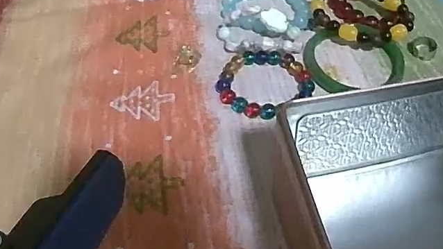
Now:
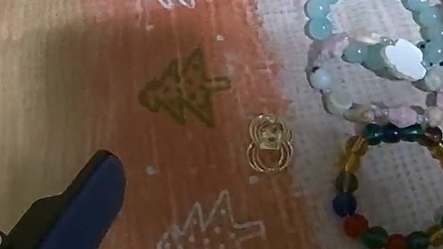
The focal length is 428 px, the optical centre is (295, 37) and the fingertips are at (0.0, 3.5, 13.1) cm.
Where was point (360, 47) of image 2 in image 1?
[250, 17]
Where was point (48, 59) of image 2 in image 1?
[64, 22]
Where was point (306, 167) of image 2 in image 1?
[205, 71]
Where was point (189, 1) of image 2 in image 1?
out of view
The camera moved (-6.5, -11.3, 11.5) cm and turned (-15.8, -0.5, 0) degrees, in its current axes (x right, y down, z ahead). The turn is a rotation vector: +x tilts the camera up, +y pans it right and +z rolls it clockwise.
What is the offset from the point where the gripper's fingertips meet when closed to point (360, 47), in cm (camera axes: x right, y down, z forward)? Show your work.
Match in image 1: (250, 17)
Lens distortion: small
Corrected for the turn = (250, 17) rotated by (15.8, 0.5, 0) degrees = (252, -106)
Disparity in y = -106 − 47 = -153 px
Pixels from centre = -106 − 37 = -143 px
Depth = (focal length × move down − pixels from centre × move ahead) / disparity = (428 × (-11.3) − (-143) × 11.5) / (-153) = (-4836.4 − (-1644.5)) / (-153) = -3191.9 / (-153) = 20.9 cm
Right of the camera = (x − centre x) × depth / focal length = (360 − 295) × 20.9 / 428 = 3.2 cm
Down from the camera = (y − centre y) × depth / focal length = (47 − 37) × 20.9 / 428 = 0.5 cm
From the fingertips = (right, down, depth) − fingertips = (3.2, 0.5, 20.9) − (0.0, 3.5, 13.1) = (3.2, -3.0, 7.8) cm
Is that point where the fingertips would close? no
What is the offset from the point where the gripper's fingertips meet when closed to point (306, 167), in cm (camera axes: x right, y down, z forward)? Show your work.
Match in image 1: (205, 71)
Lens distortion: small
Corrected for the turn = (205, 71) rotated by (15.8, 0.5, 0) degrees = (207, -48)
Disparity in y = -48 − 167 = -215 px
Pixels from centre = -48 − 37 = -85 px
Depth = (focal length × move down − pixels from centre × move ahead) / disparity = (428 × (-11.3) − (-85) × 11.5) / (-215) = (-4836.4 − (-977.5)) / (-215) = -3858.9 / (-215) = 17.9 cm
Right of the camera ≈ 0.5 cm
Down from the camera ≈ 5.7 cm
From the fingertips = (right, down, depth) − fingertips = (0.5, 5.7, 17.9) − (0.0, 3.5, 13.1) = (0.5, 2.2, 4.8) cm
Is that point where the fingertips would close? no
